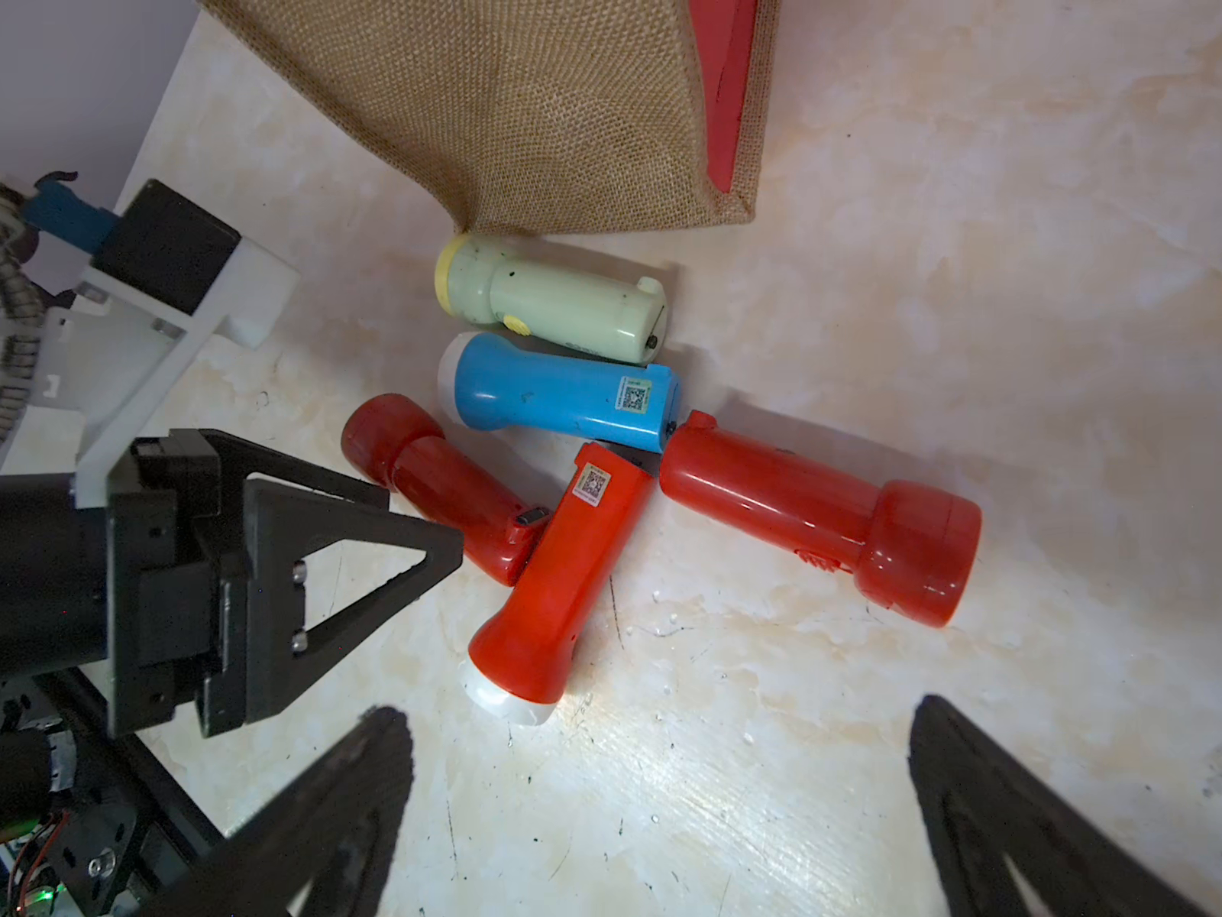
Reply with right or left: which side of the pale green plastic flashlight at x=604, y=316 is the bright red plastic flashlight at x=894, y=533 on in the image? right
quick one: does the bright red plastic flashlight at x=894, y=533 move right or left to get to the small white QR-code sticker at x=594, y=479? left
To place the pale green plastic flashlight at x=604, y=316 at the small white QR-code sticker at x=594, y=479, would a person move it down or up in the picture? down
